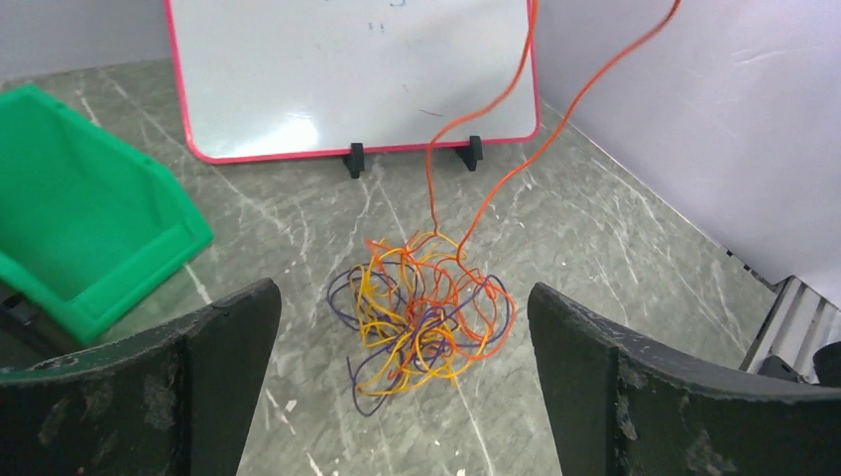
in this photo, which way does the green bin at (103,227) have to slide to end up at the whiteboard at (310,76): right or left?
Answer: right
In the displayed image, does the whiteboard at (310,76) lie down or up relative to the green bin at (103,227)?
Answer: up
